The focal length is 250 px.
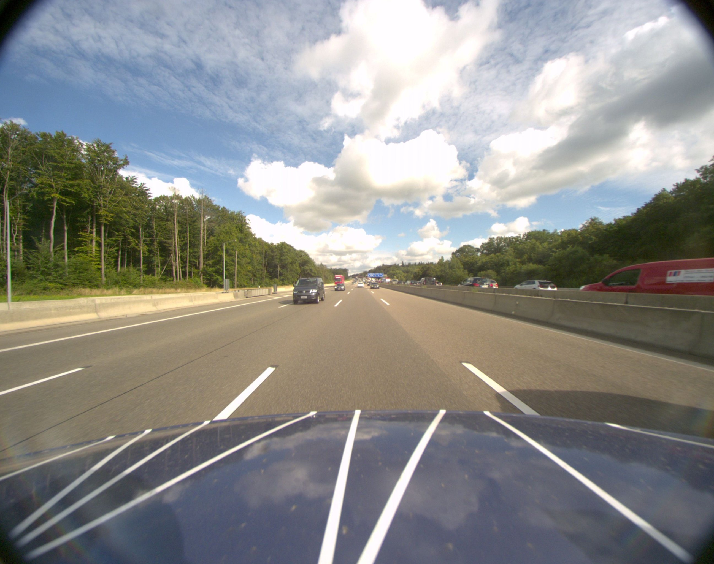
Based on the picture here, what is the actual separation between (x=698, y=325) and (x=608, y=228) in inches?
2367

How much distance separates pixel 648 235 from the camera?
3839cm

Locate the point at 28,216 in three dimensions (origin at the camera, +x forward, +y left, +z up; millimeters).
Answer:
(44345, 58370, 12143)

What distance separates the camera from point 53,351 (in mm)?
6896

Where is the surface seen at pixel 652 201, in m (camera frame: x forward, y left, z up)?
(39.58, -46.36, 13.04)

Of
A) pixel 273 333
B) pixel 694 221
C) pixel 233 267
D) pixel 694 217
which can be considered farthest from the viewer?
pixel 233 267

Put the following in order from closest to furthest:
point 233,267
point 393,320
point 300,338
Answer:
point 300,338
point 393,320
point 233,267

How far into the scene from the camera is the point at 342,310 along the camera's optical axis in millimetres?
14775

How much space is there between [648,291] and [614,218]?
61.0 m

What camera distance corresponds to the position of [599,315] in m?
3.27

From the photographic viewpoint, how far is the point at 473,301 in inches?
548

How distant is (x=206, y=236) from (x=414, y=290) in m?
72.8

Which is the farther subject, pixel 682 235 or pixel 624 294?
pixel 682 235

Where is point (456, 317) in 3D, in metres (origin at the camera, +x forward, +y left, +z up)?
(10.94, -4.26, -1.43)

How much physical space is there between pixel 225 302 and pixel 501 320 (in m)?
21.9

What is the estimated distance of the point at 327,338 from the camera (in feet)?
24.9

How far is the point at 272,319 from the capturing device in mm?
11952

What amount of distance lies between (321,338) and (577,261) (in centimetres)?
4876

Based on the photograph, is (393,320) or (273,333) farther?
(393,320)

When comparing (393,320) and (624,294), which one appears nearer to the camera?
(624,294)

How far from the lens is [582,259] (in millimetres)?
39932

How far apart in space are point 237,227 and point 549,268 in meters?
82.3

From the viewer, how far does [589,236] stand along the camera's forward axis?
47.7 metres
